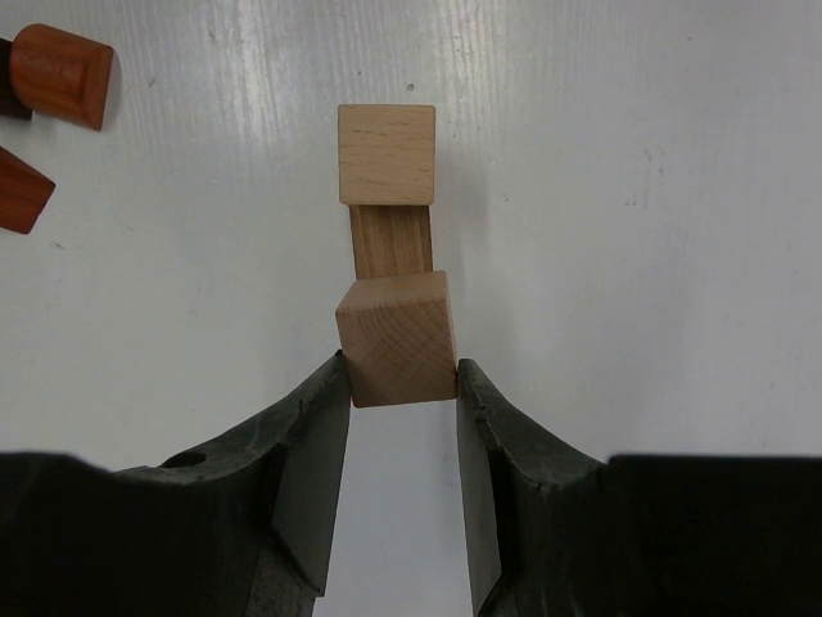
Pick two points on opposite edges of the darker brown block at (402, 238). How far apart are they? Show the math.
True span ≈ 2.9 cm
Edge pixels: (353, 242), (431, 237)
Apparent span = √((431 - 353)² + (242 - 237)²) = 78 px
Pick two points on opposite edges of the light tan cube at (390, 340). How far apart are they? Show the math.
True span ≈ 3.0 cm
Edge pixels: (342, 346), (452, 334)
Apparent span = √((452 - 342)² + (346 - 334)²) = 111 px
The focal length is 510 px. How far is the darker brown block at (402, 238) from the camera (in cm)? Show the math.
Distance from the camera = focal length · true span / apparent span = 510 · 2.9 / 78 = 19.0 cm
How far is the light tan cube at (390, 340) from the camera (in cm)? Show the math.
Distance from the camera = focal length · true span / apparent span = 510 · 3.0 / 111 = 13.8 cm
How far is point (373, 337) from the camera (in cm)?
13.5
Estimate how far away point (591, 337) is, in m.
0.247
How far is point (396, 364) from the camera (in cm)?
13.8
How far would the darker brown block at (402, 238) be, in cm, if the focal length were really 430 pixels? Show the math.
Distance from the camera = focal length · true span / apparent span = 430 · 2.9 / 78 = 16.0 cm
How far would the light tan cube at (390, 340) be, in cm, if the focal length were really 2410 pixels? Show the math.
Distance from the camera = focal length · true span / apparent span = 2410 · 3.0 / 111 = 65.1 cm
